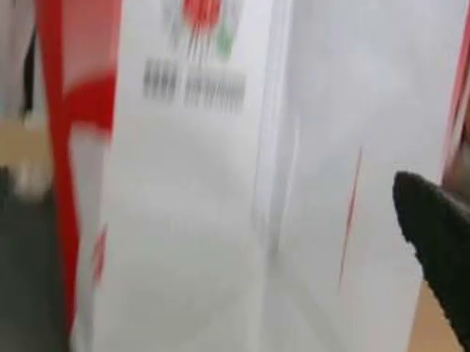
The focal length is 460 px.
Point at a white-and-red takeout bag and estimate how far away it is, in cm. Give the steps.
Pixel: (268, 153)
Edge pixels: (51, 142), (452, 142)
Size in pixels = 452 - 51 = 401 px
Physical size: about 25.3 cm
Depth = focal length * physical size / size in pixels = 460 * 25.3 / 401 = 29.0 cm
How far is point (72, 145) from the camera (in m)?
0.30
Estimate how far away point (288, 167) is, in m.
0.28
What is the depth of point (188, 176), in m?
0.28
